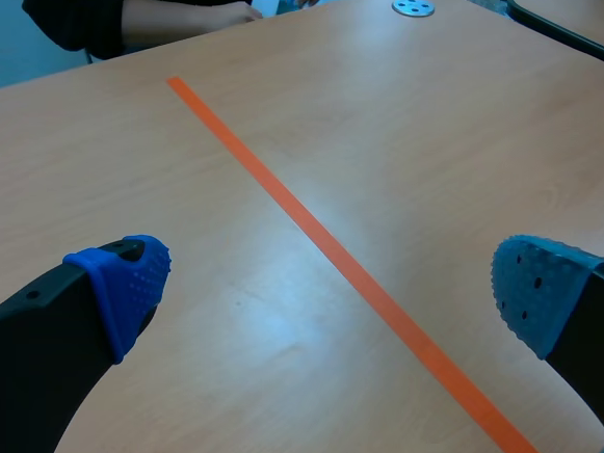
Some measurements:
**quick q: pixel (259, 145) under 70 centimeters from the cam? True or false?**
true

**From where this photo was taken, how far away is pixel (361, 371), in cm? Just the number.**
30.9

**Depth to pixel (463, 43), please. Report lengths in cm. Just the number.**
67.5

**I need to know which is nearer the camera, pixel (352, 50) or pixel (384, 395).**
pixel (384, 395)

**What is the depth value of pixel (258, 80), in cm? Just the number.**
57.0

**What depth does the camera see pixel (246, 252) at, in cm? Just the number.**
37.7

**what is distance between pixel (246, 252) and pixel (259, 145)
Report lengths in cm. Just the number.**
15.5

